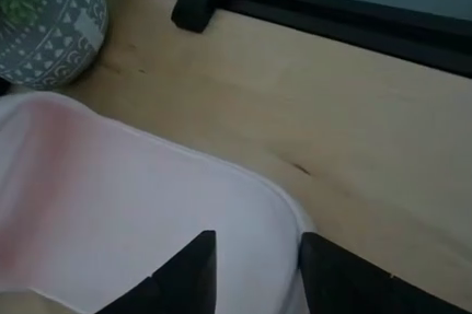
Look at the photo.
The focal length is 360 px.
Q: Which gripper side, left or right, should face the pink slide at (76, 198) for a sideways push, as the camera sees it?
a) right
b) left
A: b
Q: If the pink slide at (76, 198) switched sides relative to the gripper, would it end up on the camera's left?
a) yes
b) no
A: b
